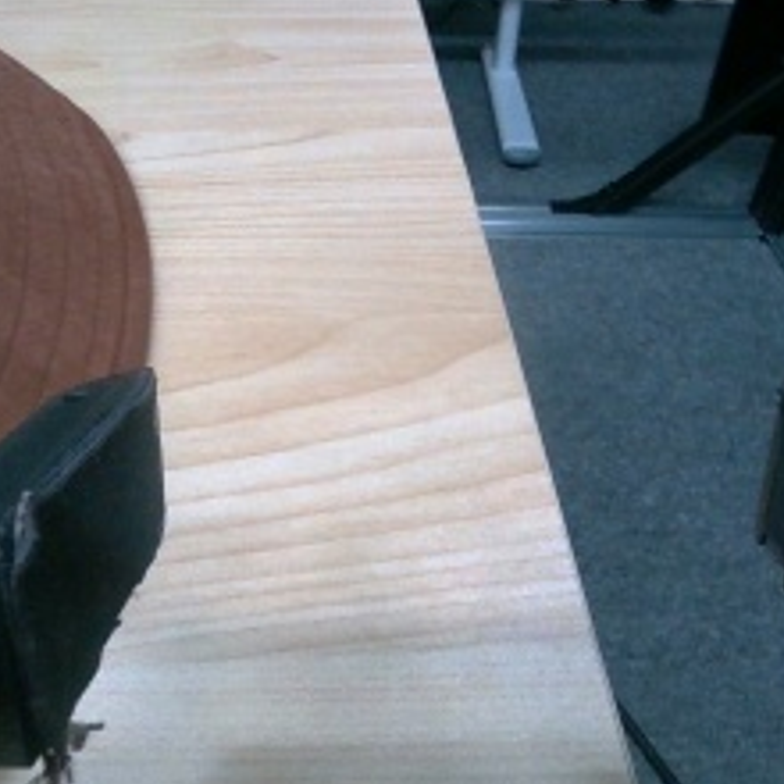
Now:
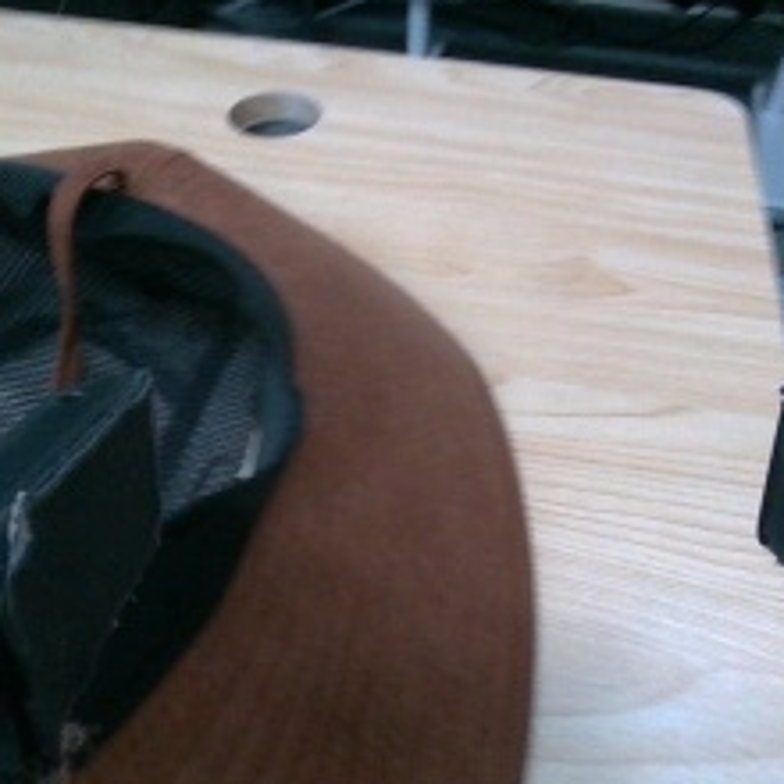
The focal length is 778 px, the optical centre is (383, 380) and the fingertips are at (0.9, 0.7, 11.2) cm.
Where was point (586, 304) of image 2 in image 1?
[227, 73]
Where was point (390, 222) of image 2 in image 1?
[12, 38]
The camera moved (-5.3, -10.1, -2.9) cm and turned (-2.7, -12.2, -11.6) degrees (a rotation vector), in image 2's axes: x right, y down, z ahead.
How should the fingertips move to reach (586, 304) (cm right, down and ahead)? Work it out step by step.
In image 1: (227, 73)
Lens distortion: small
Corrected for the turn = (227, 73) rotated by (2.7, 12.2, 11.6) degrees = (461, 25)
Disparity in y = 25 - 304 = -279 px
Pixels from centre = 25 - 380 = -355 px
Depth = (focal length * move down - pixels from centre * move ahead) / disparity = (778 * (-10.1) - (-355) * (-2.9)) / (-279) = (-7857.8 - 1029.5) / (-279) = -8887.3 / (-279) = 31.9 cm
Right of the camera = (x - centre x) * depth / focal length = (586 - 383) * 31.9 / 778 = 8.3 cm
Down from the camera = (y - centre y) * depth / focal length = (304 - 380) * 31.9 / 778 = -3.1 cm
From the fingertips = (right, down, depth) - fingertips = (8.3, -3.1, 31.9) - (0.9, 0.7, 11.2) = (7.4, -3.8, 20.7) cm
Would the fingertips close on that exact spot? no
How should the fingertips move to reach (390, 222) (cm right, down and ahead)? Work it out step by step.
In image 1: (12, 38)
Lens distortion: small
Corrected for the turn = (12, 38) rotated by (2.7, 12.2, 11.6) degrees = (266, -32)
Disparity in y = -32 - 222 = -254 px
Pixels from centre = -32 - 380 = -412 px
Depth = (focal length * move down - pixels from centre * move ahead) / disparity = (778 * (-10.1) - (-412) * (-2.9)) / (-254) = (-7857.8 - 1194.8) / (-254) = -9052.6 / (-254) = 35.6 cm
Right of the camera = (x - centre x) * depth / focal length = (390 - 383) * 35.6 / 778 = 0.3 cm
Down from the camera = (y - centre y) * depth / focal length = (222 - 380) * 35.6 / 778 = -7.2 cm
From the fingertips = (right, down, depth) - fingertips = (0.3, -7.2, 35.6) - (0.9, 0.7, 11.2) = (-0.6, -7.9, 24.4) cm
Would the fingertips close on that exact spot? no
